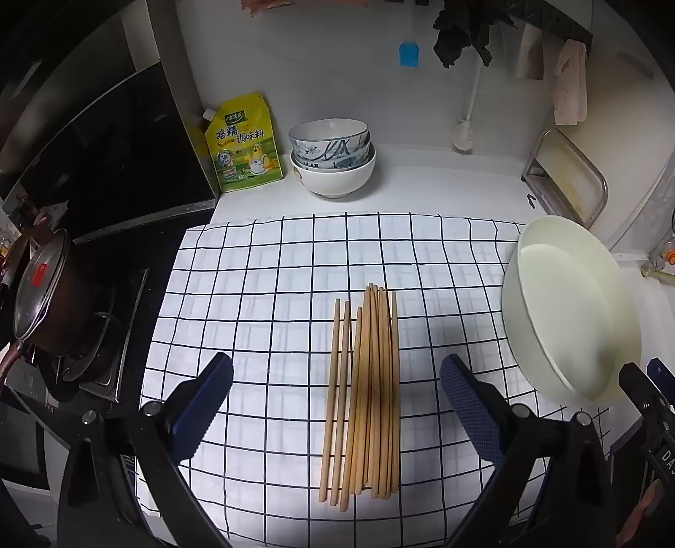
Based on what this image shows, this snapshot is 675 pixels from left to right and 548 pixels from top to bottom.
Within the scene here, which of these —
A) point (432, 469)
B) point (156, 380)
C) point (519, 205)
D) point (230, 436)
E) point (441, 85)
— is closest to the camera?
point (432, 469)

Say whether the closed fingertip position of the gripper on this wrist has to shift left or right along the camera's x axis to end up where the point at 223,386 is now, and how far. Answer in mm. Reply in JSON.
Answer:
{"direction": "left", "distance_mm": 46}

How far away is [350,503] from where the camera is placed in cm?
19.4

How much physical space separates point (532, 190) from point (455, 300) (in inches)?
15.29

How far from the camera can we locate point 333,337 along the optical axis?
0.962ft

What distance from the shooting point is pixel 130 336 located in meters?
0.302

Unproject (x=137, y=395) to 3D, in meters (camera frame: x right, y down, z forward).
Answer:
(-0.280, 0.158, 0.256)

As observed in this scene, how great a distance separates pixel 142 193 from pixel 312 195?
0.349 meters

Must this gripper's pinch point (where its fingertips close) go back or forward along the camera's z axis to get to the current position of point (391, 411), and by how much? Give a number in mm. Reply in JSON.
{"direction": "forward", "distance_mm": 115}

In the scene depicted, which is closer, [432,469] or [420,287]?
[432,469]

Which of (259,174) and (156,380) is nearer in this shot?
(156,380)

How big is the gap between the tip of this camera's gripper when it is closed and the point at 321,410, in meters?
0.158

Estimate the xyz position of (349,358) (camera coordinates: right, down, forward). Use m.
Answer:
(0.015, 0.084, 0.280)

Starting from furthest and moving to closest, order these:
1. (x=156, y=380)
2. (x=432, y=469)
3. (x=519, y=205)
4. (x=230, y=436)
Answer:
(x=519, y=205) > (x=156, y=380) > (x=230, y=436) > (x=432, y=469)

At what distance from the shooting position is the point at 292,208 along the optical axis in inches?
16.31

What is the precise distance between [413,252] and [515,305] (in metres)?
0.159

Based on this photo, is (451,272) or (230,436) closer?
(230,436)

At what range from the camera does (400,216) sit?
0.360 meters

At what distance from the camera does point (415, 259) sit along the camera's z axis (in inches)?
13.58

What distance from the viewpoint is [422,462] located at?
213 millimetres

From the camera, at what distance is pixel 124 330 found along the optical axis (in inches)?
11.95

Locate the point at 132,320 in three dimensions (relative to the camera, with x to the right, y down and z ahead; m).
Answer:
(-0.327, 0.060, 0.315)

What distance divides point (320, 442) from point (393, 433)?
77 mm

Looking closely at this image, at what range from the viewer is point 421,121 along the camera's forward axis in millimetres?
386

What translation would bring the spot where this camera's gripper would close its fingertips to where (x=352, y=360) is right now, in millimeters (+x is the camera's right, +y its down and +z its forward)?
(17, 51, 148)

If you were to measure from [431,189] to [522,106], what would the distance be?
283 millimetres

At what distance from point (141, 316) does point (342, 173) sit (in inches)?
14.82
